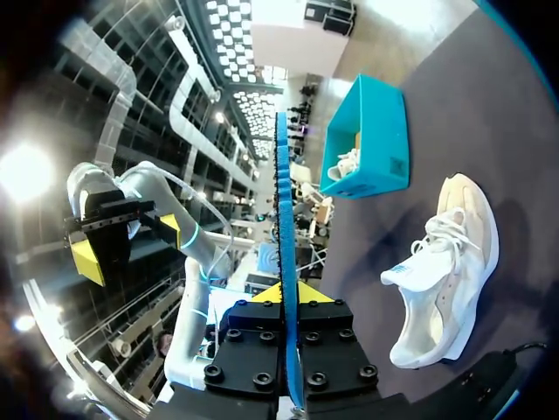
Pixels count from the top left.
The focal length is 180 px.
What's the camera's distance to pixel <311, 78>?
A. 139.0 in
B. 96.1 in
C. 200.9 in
C. 200.9 in
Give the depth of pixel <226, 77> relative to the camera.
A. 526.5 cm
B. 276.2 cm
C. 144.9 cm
A. 526.5 cm
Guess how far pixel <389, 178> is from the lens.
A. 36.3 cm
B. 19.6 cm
A. 36.3 cm
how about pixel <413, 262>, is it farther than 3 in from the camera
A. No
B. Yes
B. Yes
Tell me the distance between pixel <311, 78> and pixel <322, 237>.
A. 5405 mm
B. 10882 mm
A. 5405 mm
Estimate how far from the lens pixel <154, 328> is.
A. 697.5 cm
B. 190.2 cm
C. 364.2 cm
C. 364.2 cm
